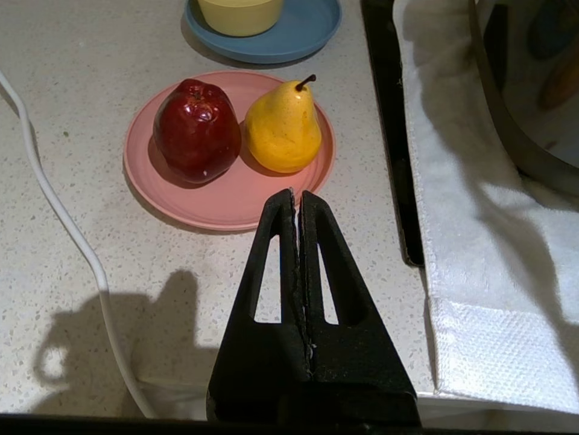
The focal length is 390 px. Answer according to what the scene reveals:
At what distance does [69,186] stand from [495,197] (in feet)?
1.31

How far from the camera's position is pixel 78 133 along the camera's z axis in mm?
391

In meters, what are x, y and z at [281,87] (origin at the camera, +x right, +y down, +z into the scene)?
(-0.007, -0.107, 0.326)

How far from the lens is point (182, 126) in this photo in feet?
1.01

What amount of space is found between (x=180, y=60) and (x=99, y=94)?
104mm

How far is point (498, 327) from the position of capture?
32.4 centimetres

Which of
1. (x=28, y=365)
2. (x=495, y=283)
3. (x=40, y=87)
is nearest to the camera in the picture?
(x=28, y=365)

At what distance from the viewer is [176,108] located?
307mm

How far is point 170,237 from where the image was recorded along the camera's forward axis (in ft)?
1.10

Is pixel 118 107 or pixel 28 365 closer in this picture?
pixel 28 365

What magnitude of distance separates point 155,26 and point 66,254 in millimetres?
329

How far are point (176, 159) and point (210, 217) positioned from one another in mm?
59

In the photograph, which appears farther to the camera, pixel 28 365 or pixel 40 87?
pixel 40 87

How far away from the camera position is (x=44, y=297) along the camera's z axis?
29.9 centimetres

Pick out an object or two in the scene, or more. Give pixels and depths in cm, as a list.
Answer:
- pink plate (228,199): 35.8 cm

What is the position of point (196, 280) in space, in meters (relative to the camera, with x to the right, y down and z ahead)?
(-0.077, 0.052, 0.319)

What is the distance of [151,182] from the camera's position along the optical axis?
35.6 cm

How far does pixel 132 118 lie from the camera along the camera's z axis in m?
0.41
